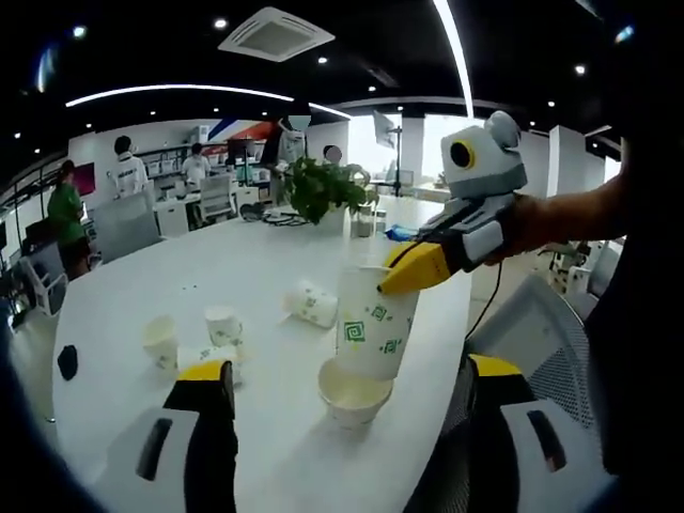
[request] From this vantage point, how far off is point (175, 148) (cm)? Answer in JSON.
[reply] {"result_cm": 361.5}
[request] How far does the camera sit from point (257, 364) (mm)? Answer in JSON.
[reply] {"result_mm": 297}
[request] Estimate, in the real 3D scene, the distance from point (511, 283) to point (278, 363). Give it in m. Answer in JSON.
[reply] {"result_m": 2.578}
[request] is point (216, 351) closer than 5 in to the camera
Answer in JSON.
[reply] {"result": false}
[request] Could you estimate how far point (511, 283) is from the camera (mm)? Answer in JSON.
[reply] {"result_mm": 2011}
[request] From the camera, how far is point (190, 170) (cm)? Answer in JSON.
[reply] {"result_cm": 311.8}
